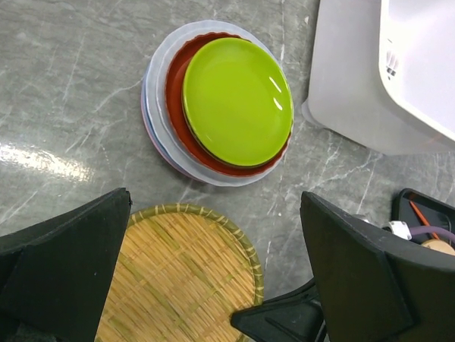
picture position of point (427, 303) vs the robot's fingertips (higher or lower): lower
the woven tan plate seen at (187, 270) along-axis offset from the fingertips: 0.025 metres
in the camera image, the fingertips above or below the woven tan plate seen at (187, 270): above
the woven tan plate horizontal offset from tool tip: left 0.034 metres
